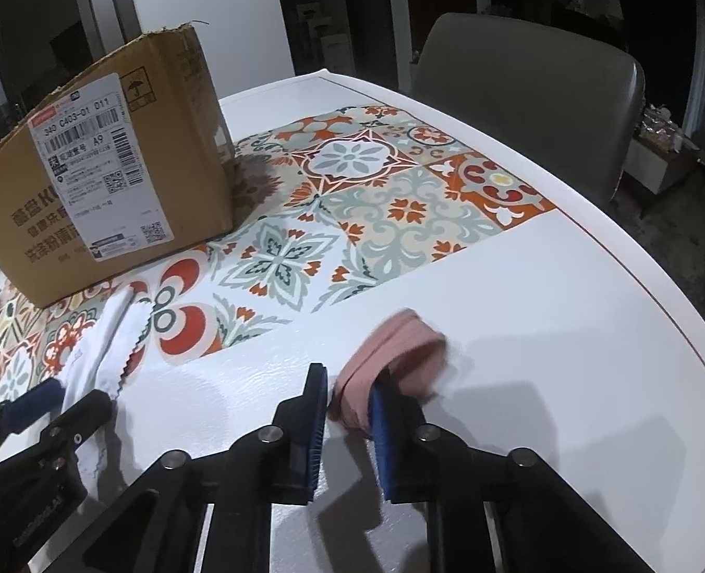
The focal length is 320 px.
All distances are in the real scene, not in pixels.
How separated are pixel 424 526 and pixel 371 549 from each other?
22 millimetres

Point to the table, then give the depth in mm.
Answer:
(550, 345), 135 mm

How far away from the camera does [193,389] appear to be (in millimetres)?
141

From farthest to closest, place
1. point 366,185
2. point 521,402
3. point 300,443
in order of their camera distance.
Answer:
point 366,185, point 521,402, point 300,443

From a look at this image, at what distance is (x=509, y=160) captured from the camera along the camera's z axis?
241 millimetres

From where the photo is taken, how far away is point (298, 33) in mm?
2578

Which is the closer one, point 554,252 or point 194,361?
point 194,361

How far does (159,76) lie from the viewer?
122 mm

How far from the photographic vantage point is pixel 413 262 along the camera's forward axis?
18.0cm

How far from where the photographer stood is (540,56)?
245 millimetres

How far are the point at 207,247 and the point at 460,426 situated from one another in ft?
0.635

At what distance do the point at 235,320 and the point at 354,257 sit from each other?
0.077 metres

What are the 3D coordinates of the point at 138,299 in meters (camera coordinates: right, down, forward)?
(-0.147, 0.009, 0.187)

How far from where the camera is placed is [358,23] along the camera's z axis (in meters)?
2.422

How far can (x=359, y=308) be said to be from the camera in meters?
0.163

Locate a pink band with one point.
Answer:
(394,361)

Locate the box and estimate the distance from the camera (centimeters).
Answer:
[102,173], 14.7 centimeters

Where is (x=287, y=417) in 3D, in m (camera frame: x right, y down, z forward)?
(-0.019, 0.039, 0.088)

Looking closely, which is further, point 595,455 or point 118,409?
point 118,409

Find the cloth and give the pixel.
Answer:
(102, 351)

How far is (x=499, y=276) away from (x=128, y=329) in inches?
9.00

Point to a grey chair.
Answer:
(530, 90)
